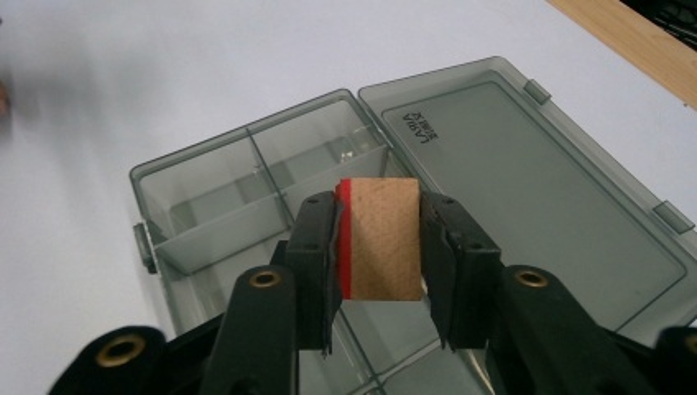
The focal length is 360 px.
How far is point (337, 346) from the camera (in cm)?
18.3
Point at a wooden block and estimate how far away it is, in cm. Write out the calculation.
Position in the image: (378, 227)
Endpoints: (378, 178), (380, 298)
Apparent span = sqrt((380 - 378)^2 + (298 - 178)^2) = 120 px
Actual span ≈ 3.1 cm
Depth = focal length * actual span / apparent span = 360 * 3.1 / 120 = 9.3 cm
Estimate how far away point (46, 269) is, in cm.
20.0
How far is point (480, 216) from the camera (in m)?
0.21
